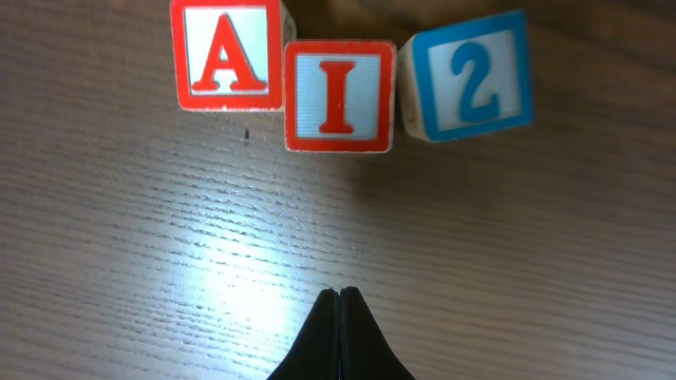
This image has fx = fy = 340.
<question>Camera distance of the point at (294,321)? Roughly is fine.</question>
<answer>6 inches</answer>
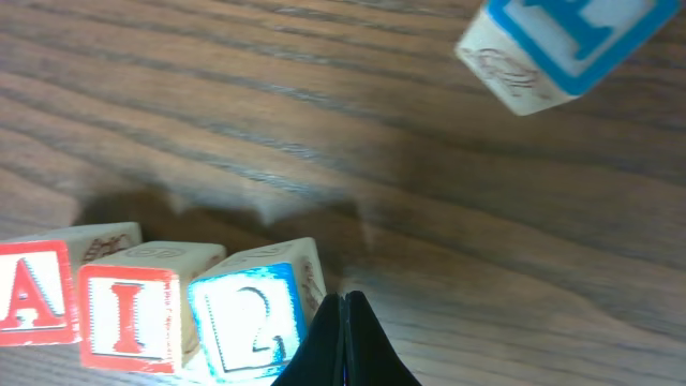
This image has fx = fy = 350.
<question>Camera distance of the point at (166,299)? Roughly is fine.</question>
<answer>4 inches</answer>
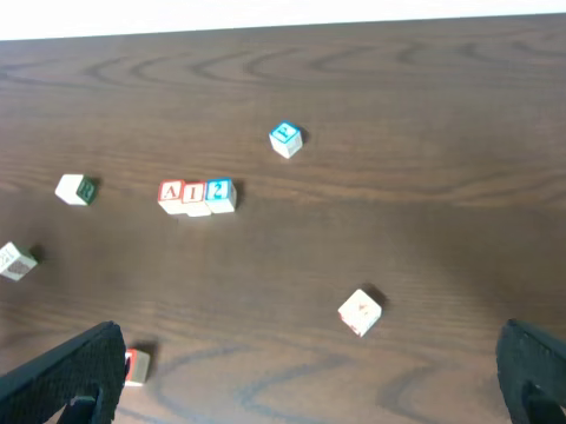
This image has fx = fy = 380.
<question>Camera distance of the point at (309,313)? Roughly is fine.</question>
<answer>16 inches</answer>
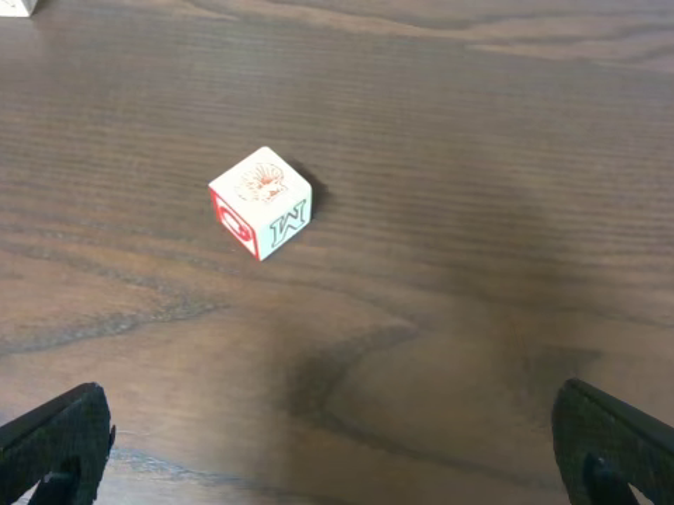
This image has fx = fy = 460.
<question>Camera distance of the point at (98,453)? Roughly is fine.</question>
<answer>4 inches</answer>
